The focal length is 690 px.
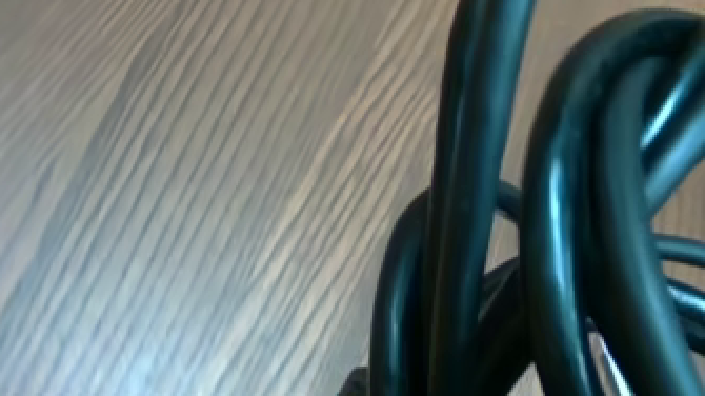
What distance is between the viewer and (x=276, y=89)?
1.387 ft

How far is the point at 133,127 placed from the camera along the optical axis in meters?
0.394

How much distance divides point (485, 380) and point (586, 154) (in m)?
0.028

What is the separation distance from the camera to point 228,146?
0.400m

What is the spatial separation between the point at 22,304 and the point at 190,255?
3.07 inches

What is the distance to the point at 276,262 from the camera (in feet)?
1.237

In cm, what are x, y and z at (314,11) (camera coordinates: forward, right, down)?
(45.3, -2.4, -12.3)

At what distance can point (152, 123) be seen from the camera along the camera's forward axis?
397 mm

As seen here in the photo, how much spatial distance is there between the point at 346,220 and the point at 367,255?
2.4 cm

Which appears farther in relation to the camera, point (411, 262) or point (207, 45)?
point (207, 45)

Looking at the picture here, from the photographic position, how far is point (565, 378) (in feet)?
0.228

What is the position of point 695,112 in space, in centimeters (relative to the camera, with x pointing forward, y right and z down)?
(7.8, 4.2, -1.0)

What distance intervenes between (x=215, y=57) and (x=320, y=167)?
9.4 centimetres

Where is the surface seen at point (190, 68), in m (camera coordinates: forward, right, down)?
(0.416, -0.094, -0.077)

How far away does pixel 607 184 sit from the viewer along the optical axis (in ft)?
0.226

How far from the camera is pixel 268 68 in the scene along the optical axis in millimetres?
427

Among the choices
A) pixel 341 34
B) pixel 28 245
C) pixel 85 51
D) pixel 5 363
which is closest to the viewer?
pixel 5 363

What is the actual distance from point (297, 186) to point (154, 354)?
11.6 cm

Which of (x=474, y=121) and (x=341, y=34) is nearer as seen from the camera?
(x=474, y=121)

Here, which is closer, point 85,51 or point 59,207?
point 59,207

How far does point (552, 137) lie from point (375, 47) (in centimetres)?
39.0

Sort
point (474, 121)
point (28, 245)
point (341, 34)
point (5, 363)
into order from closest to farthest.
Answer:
1. point (474, 121)
2. point (5, 363)
3. point (28, 245)
4. point (341, 34)

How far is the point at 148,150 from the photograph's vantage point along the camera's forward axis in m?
0.390
